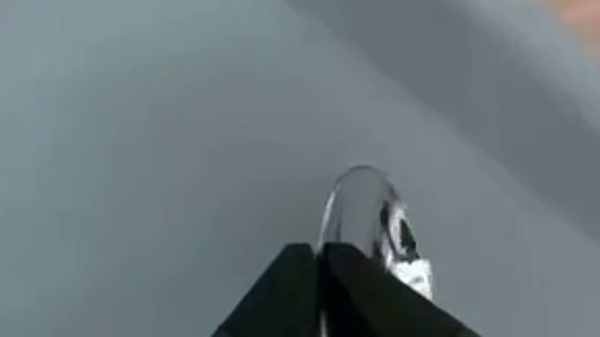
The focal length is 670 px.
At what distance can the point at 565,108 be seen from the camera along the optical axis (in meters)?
0.123

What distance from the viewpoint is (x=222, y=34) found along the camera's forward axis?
0.124 metres

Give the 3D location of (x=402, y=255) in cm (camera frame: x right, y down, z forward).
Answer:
(2.0, 1.7, 13.3)

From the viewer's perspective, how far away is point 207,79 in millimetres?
125

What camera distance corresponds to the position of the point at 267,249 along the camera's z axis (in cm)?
13.0

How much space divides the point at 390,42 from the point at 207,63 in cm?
3.4

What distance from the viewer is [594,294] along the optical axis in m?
0.146

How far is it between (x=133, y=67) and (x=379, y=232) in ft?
0.185

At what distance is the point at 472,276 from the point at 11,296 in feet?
0.297

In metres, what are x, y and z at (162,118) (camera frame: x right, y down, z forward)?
(-0.026, -0.009, 0.123)

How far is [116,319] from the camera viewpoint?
125 mm

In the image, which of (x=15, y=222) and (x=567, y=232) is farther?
(x=567, y=232)

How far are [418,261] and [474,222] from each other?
1.5cm

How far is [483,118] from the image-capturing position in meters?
0.132

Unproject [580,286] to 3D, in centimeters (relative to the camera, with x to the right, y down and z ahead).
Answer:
(5.9, 2.5, 14.5)

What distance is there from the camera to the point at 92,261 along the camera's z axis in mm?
123

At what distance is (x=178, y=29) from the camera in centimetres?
12.3

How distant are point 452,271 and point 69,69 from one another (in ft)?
0.278

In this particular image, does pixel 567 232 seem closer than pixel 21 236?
No
